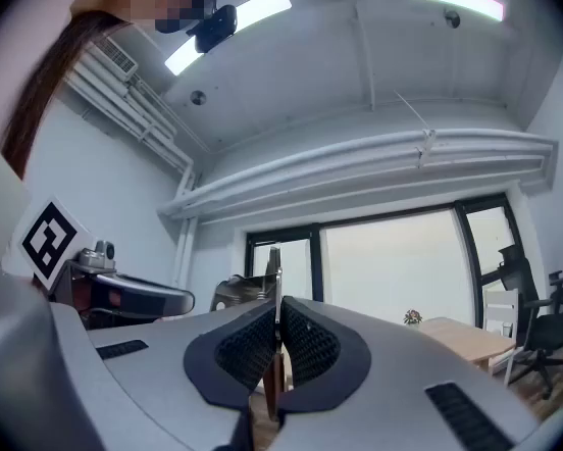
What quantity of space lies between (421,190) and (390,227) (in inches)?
19.13

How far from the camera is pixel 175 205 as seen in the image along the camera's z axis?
1679 millimetres

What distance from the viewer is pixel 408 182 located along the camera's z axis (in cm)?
116.9

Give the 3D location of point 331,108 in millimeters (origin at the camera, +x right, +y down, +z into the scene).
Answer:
(672, -1554, 1692)

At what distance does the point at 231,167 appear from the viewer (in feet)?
6.965

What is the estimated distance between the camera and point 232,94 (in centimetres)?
154.4

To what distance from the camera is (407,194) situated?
114.5 cm

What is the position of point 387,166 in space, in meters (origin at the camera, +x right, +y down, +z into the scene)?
(0.861, -0.476, 1.061)

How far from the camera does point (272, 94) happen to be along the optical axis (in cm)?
156.6

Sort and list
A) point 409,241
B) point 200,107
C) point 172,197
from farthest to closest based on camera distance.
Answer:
point 172,197
point 200,107
point 409,241

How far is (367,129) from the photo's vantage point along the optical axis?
1.427 m

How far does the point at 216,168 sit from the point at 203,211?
908 millimetres

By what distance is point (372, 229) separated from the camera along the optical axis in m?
1.488

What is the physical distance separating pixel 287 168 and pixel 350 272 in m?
1.177

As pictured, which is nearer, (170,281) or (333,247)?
(333,247)

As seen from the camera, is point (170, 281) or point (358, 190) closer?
point (358, 190)

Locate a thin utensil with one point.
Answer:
(277, 288)

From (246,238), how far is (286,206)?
2.381 ft
